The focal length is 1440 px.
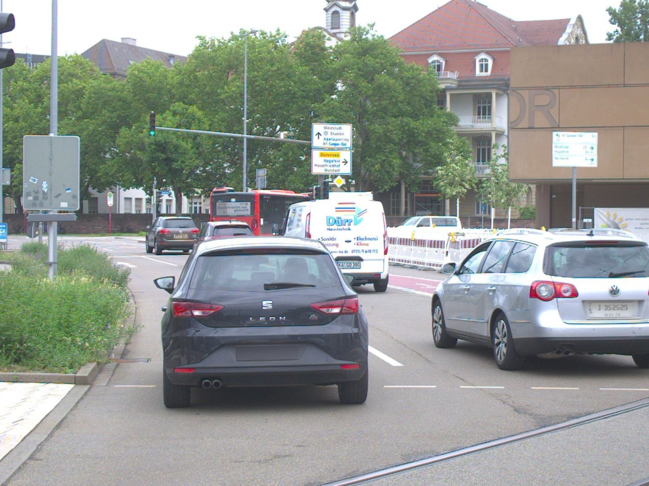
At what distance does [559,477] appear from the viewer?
8906mm

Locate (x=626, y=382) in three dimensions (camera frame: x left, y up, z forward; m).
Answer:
(-3.07, -1.41, 14.62)

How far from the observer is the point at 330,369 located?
1110 centimetres

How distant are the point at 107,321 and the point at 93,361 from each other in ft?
2.93

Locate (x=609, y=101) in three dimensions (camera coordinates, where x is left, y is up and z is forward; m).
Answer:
(-9.78, 4.85, 49.34)

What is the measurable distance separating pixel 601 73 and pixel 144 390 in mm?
37713

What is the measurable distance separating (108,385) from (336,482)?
6.28 m

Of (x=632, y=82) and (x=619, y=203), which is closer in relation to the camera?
(x=632, y=82)

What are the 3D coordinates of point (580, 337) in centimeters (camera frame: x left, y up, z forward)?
(-247, -91, 1391)

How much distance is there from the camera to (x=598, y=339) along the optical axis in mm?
13980

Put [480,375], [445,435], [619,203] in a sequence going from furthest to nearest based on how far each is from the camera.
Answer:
[619,203] > [480,375] > [445,435]

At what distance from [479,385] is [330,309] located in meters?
3.64

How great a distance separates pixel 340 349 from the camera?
36.7ft

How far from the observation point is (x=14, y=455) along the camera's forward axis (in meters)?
9.84

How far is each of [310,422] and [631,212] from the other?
39400 mm

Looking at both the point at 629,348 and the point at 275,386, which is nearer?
the point at 275,386

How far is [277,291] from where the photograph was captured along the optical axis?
11061 mm

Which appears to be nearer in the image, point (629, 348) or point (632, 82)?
point (629, 348)

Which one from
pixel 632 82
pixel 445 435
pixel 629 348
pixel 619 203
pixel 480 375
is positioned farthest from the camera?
pixel 619 203

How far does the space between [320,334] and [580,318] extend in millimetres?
3827

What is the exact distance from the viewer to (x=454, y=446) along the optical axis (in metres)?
10.3

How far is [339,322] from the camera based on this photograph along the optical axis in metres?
11.3

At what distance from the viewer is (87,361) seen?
1490cm
